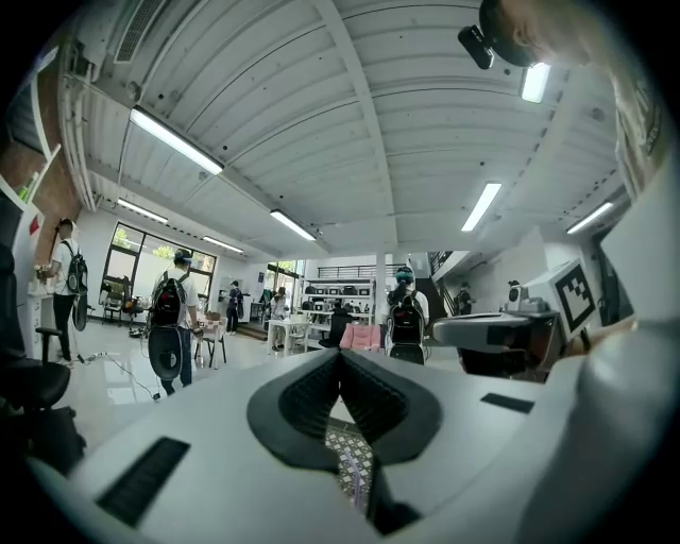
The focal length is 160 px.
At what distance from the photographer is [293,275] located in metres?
4.925

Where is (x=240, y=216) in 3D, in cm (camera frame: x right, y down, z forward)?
(-206.6, -114.8, 296.4)

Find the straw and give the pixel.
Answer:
(355,474)

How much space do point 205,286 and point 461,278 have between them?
8.741 m

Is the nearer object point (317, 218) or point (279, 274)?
point (317, 218)

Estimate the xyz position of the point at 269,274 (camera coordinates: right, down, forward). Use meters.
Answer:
(-2.256, 0.125, 4.937)

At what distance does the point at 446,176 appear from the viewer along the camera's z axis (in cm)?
176.8

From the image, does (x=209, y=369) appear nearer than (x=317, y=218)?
Yes

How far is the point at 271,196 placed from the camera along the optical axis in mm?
2434

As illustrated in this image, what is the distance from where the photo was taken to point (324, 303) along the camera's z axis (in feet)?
13.325

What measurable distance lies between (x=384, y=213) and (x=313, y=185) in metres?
1.347

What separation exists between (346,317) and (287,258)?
262.6 centimetres

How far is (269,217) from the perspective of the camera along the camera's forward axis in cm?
305.5

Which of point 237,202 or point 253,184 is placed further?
point 237,202

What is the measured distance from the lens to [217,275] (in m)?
4.479

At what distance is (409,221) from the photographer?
302.0 centimetres

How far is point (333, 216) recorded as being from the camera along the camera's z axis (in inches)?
118.85

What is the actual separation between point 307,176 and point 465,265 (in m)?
5.274
